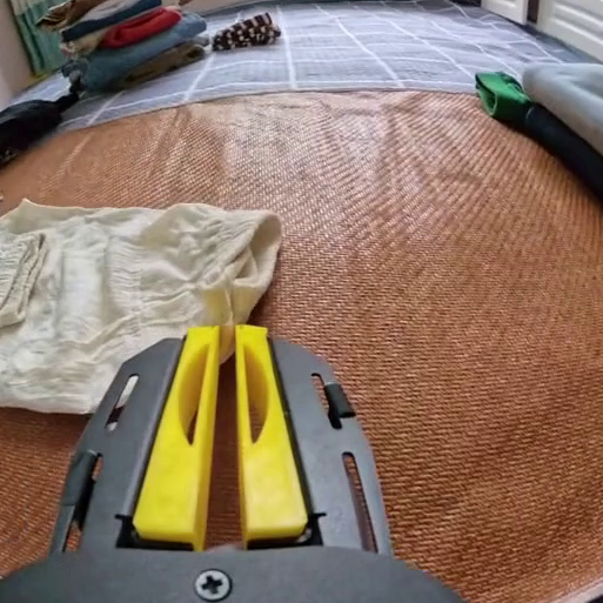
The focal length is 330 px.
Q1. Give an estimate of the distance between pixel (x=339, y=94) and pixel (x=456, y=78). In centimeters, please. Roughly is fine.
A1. I'd say 41cm.

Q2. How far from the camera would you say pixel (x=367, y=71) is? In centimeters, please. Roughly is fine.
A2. Its depth is about 82cm.

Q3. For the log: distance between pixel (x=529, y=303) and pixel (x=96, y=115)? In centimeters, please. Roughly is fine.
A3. Around 106cm.

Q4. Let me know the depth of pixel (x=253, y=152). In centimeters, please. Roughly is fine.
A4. It's roughly 54cm from the lens.

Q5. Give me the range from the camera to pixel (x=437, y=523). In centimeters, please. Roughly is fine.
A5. It's 21cm away.

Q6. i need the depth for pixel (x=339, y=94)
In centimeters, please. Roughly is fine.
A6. I'd estimate 70cm.

